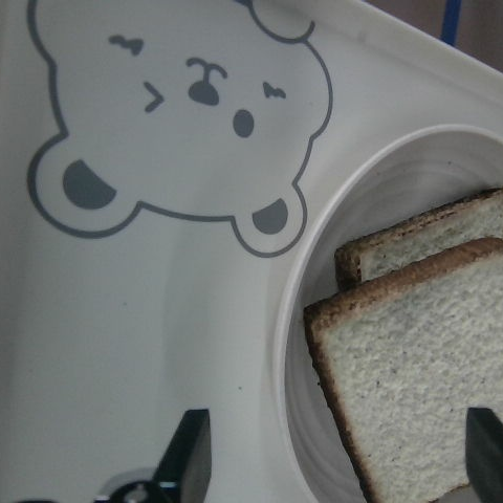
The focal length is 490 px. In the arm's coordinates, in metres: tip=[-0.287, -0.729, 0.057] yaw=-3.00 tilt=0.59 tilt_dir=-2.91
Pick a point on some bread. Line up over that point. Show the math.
Bread: at (494, 324)
Going straight down, the gripper lands at: (258, 384)
Gap right in the picture ≈ 0.093 m
Gap up in the picture ≈ 0.021 m
Picture right, in the arm's axes = (cos(yaw), sin(yaw)) = (cos(-3.00), sin(-3.00)) = (-0.990, -0.141)
Picture up, in the arm's axes = (-sin(yaw), cos(yaw)) = (0.141, -0.990)
Move = gap right × picture right + gap up × picture up = 0.093 × (-0.990, -0.141) + 0.021 × (0.141, -0.990) = (-0.089, -0.034) m
New position = tip + move = (-0.287, -0.729) + (-0.089, -0.034) = (-0.376, -0.763) m
Distance to move = √((-0.089)² + (-0.034)²) = 0.095 m
Lined up before moving (within 0.02 m)? 0.095 ≥ 0.02, so no
